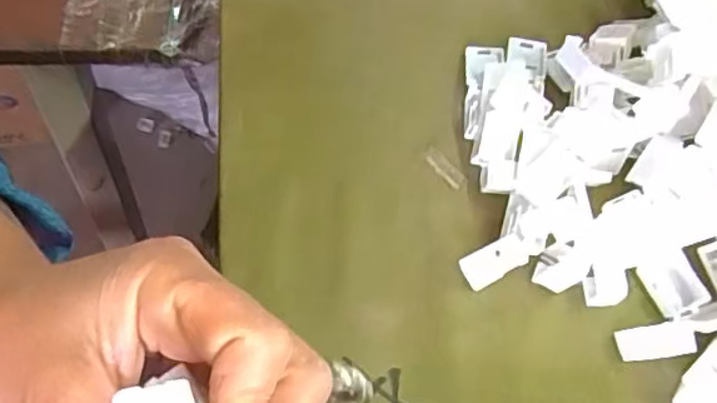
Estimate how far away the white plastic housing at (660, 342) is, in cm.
29.6
